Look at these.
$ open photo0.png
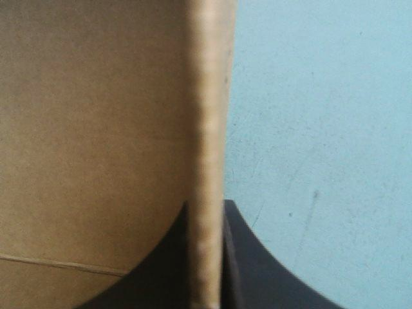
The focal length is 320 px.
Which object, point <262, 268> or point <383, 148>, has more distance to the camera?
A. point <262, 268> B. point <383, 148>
B. point <383, 148>
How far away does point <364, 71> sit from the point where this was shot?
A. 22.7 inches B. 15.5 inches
B. 15.5 inches
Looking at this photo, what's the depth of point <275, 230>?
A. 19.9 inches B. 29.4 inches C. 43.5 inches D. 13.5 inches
D. 13.5 inches
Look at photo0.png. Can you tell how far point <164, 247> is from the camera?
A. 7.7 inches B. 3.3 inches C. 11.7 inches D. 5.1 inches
B. 3.3 inches
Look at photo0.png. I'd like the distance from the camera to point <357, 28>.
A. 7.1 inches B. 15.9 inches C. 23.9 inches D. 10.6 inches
B. 15.9 inches
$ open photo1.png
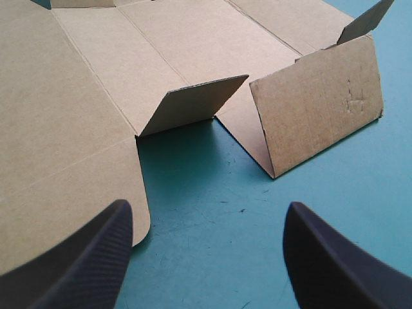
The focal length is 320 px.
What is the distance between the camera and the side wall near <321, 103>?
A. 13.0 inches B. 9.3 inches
A. 13.0 inches
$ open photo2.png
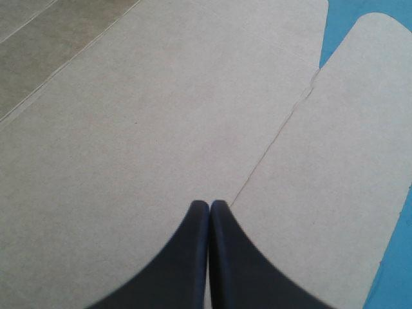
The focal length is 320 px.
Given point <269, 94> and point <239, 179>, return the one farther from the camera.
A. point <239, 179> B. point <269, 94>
B. point <269, 94>
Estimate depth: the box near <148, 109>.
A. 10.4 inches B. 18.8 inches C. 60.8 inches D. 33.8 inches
A. 10.4 inches
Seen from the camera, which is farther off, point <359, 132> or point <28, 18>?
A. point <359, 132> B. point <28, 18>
B. point <28, 18>
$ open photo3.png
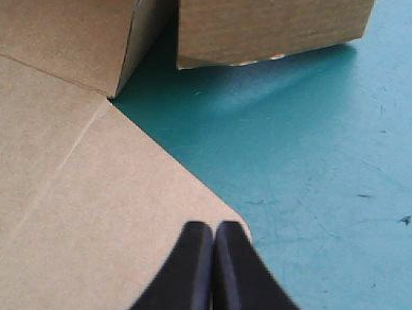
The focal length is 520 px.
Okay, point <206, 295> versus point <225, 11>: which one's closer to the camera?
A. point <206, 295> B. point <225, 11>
A. point <206, 295>
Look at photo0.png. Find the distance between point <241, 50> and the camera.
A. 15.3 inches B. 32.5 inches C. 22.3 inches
A. 15.3 inches
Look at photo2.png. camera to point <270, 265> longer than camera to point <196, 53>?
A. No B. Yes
A. No
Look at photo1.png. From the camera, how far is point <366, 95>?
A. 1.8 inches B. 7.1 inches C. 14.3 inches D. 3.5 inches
C. 14.3 inches
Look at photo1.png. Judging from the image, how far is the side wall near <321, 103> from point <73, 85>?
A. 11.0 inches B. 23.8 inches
A. 11.0 inches
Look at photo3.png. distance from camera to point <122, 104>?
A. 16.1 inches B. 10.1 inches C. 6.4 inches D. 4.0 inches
B. 10.1 inches
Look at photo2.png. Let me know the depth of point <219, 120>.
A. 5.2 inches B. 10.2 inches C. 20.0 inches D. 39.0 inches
B. 10.2 inches
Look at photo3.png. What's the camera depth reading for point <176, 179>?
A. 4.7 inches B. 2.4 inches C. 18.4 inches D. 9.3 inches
D. 9.3 inches
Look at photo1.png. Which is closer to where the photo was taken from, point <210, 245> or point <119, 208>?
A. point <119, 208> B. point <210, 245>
A. point <119, 208>
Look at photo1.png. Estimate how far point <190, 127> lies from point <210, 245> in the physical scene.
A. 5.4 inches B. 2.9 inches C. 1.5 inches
A. 5.4 inches
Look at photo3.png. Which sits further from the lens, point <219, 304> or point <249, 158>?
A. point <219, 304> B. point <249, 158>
B. point <249, 158>
